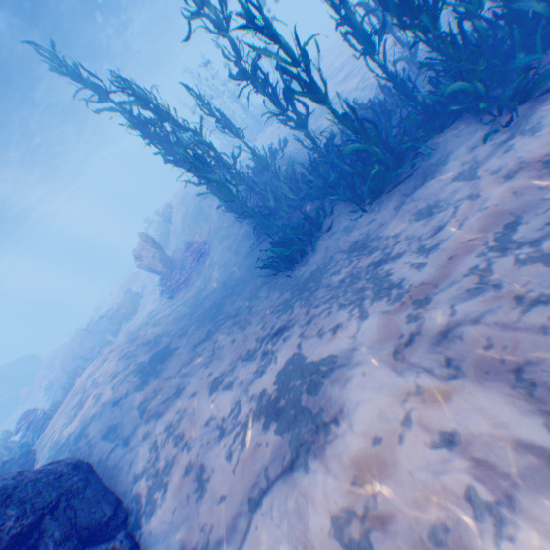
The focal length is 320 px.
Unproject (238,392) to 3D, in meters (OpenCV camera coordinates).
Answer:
(-0.58, 1.81, 4.95)

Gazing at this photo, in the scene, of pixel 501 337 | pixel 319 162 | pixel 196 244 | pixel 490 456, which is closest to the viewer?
pixel 490 456

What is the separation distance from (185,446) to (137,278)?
85.0 ft

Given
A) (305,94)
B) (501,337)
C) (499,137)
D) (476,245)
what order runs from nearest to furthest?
(501,337) < (476,245) < (499,137) < (305,94)

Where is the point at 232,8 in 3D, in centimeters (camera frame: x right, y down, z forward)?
(-781, -4849, 5463)

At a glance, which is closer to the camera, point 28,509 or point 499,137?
point 28,509

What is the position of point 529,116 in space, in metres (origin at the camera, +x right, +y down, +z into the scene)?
(4.12, -2.58, 5.21)

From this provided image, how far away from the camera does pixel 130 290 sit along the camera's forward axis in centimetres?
2131

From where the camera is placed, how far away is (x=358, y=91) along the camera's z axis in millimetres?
12187

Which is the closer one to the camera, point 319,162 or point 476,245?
point 476,245

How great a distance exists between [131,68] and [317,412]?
3898 centimetres

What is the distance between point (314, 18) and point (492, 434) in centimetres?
9285

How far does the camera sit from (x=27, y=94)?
59.2 feet

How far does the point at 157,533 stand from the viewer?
173 inches

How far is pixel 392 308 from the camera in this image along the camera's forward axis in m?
3.97

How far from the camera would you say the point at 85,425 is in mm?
7491

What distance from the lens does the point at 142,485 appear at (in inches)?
207

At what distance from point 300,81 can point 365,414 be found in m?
5.95

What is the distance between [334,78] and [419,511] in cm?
1993

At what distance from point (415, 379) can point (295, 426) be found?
1.44 m

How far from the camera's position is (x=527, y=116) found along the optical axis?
5243mm

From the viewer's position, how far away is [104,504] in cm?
509

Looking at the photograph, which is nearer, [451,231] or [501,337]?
[501,337]
